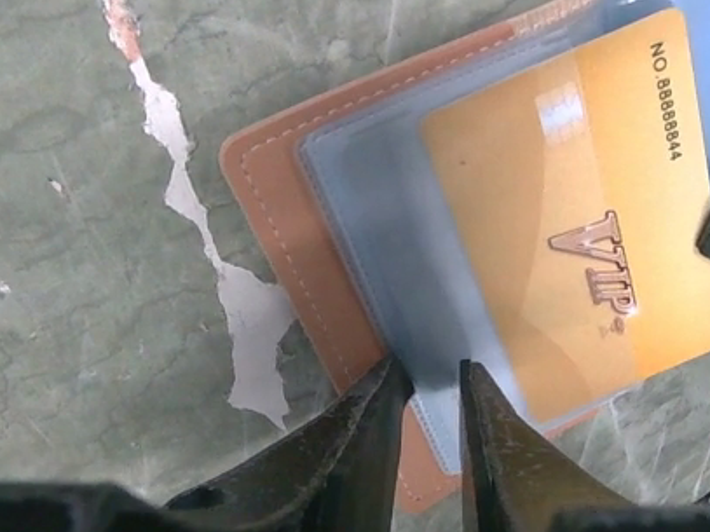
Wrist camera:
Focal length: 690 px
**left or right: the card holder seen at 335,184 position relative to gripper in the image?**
Left

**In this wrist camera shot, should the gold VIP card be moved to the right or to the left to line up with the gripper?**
Left

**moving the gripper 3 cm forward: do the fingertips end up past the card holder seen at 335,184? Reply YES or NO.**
YES

